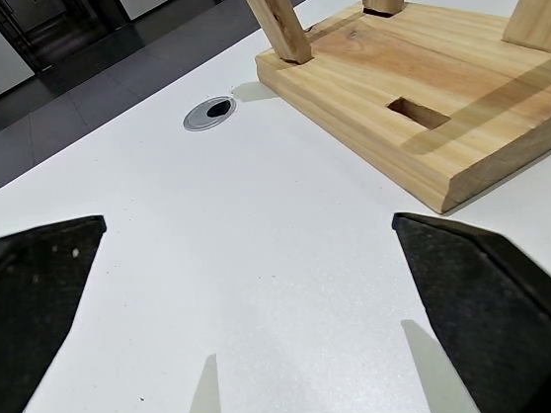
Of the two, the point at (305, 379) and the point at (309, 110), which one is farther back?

The point at (309, 110).

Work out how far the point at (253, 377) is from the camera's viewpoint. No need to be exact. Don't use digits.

Fourteen centimetres.

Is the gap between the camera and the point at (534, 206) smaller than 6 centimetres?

Nope.

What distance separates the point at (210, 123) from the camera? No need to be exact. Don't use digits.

Thirty-three centimetres.

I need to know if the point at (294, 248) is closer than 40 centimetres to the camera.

Yep.

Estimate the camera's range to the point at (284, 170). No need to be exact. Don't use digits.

Twenty-four centimetres.

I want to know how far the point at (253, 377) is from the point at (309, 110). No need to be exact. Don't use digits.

Twenty-one centimetres.

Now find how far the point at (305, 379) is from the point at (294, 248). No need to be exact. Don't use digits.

Seven centimetres.

